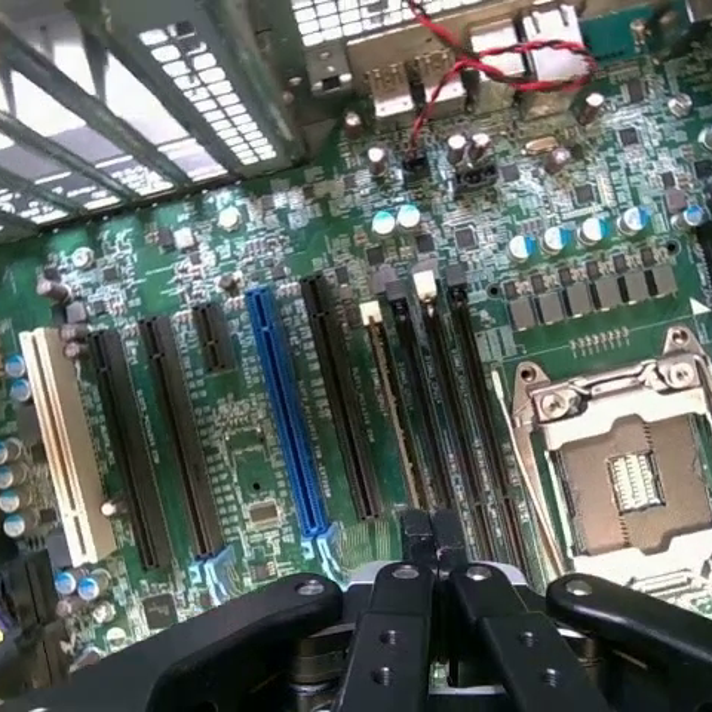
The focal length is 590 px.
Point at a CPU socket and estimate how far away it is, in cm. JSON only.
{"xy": [638, 481], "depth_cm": 20.9}
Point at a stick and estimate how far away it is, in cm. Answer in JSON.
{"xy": [396, 430], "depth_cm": 21.2}
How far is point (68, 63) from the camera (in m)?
0.129
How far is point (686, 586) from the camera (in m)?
0.206
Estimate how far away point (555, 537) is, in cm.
20.9
